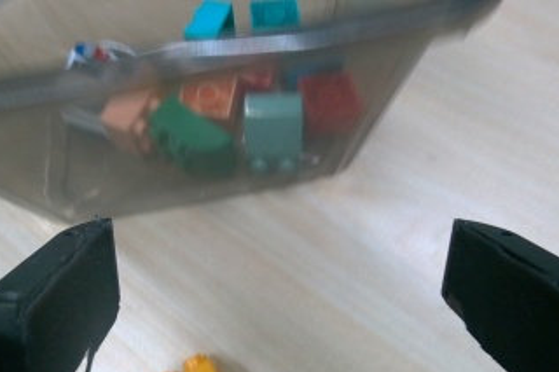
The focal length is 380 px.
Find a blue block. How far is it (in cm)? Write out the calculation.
Pixel: (213, 21)
Endpoints: (193, 20), (233, 20)
Size in the image = 233 − 193 = 40 px
Real size ≈ 2.5 cm
Distance = focal length × real size / size in the image = 380 × 2.5 / 40 = 23.8 cm
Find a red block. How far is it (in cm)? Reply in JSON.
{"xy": [331, 100], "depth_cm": 14.8}
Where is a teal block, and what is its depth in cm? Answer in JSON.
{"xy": [271, 117], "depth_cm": 14.7}
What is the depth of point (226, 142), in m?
0.159
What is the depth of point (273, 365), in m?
0.192
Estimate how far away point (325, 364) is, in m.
0.191
